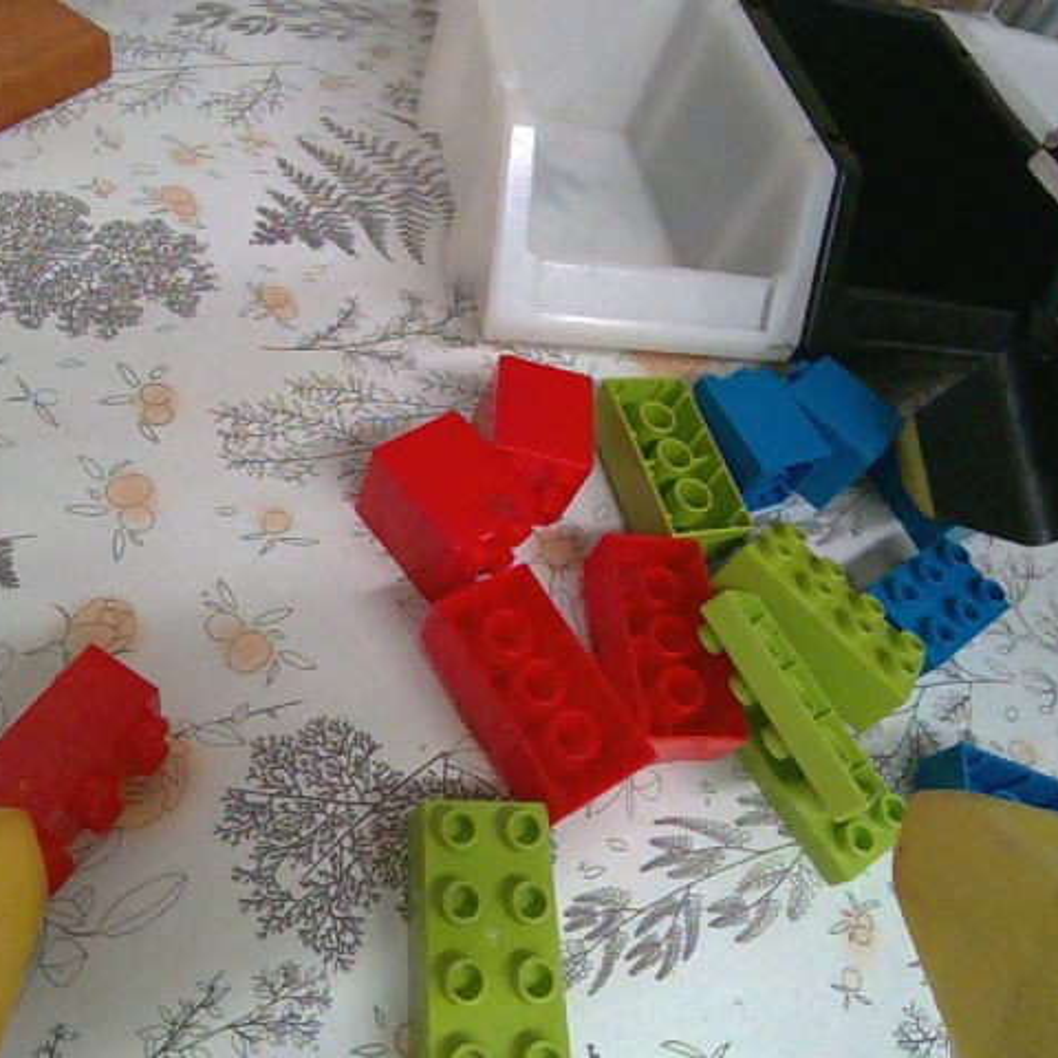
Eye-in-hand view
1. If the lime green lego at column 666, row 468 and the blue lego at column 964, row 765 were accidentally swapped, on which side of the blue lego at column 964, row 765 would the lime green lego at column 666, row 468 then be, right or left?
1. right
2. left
1.
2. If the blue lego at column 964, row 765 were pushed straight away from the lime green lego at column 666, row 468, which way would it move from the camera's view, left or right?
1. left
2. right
2.
